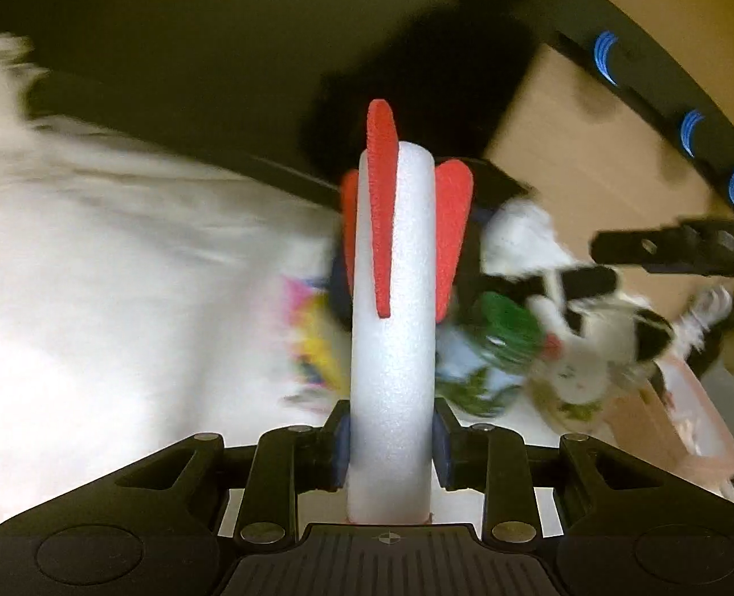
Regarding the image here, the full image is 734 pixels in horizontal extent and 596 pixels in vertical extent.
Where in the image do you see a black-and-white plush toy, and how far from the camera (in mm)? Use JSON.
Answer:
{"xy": [586, 318], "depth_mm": 310}

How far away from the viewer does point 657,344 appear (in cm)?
29.1

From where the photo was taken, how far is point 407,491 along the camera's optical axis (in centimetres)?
11.8

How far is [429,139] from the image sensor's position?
29.2 centimetres

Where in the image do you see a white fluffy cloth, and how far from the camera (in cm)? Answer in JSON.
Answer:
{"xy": [73, 272], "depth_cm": 20.4}

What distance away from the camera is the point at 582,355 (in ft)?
0.980

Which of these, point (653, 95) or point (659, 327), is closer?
point (659, 327)

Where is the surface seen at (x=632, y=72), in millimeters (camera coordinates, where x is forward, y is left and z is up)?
(350, -282, 248)

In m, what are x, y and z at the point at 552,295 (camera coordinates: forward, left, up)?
(0.322, -0.149, 0.003)

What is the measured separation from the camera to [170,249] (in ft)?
0.834

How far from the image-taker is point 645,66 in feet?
1.129

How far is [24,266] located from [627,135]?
56.9 centimetres

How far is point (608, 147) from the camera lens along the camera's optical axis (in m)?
0.413

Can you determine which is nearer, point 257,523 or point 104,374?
point 257,523

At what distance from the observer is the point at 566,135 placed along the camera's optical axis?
0.407m

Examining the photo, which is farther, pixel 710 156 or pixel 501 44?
pixel 710 156

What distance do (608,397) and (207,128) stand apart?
388 millimetres

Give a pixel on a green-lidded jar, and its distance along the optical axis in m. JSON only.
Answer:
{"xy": [506, 329], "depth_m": 0.296}

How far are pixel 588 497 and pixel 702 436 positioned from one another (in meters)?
0.554

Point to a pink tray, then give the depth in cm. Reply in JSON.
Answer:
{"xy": [701, 431], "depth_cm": 42.2}

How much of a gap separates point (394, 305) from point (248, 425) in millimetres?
152

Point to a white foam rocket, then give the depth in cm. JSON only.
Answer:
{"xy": [392, 295], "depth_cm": 12.8}
